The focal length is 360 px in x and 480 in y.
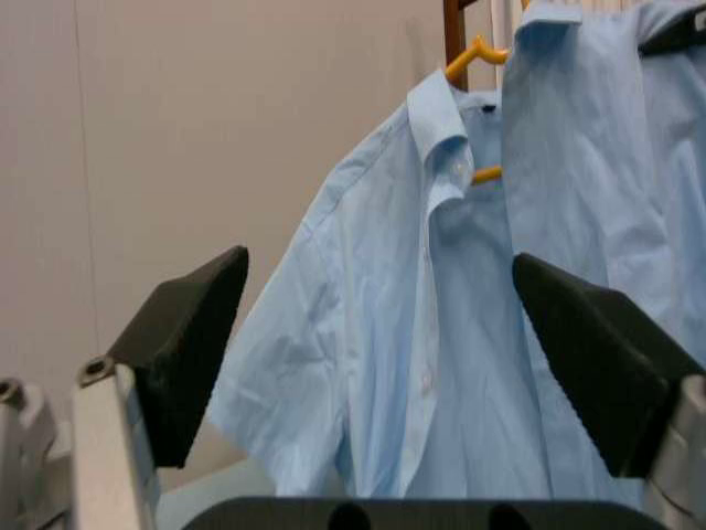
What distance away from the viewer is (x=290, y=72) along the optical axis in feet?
2.263

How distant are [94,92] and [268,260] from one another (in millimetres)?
310

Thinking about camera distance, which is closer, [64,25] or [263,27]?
[64,25]

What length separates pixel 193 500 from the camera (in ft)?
1.699

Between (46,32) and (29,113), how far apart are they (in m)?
0.086

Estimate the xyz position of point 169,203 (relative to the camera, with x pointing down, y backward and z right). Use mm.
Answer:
(-73, -547, -277)

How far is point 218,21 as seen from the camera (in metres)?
0.607

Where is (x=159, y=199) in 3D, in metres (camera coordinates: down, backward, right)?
(-0.077, -0.538, -0.288)

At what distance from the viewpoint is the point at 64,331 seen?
466 millimetres

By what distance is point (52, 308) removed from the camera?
0.459m

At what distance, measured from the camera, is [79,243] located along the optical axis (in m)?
0.477

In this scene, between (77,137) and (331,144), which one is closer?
(77,137)

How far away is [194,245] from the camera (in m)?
0.568

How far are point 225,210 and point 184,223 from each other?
0.221 ft

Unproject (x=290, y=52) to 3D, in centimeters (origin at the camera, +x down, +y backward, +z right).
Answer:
(-31.2, -69.1, -11.5)

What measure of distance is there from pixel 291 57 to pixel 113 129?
332mm

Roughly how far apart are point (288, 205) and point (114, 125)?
0.930 feet

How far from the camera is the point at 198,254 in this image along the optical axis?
57.0cm

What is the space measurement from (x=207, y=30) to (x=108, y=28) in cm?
14.5

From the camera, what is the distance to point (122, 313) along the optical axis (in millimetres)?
507
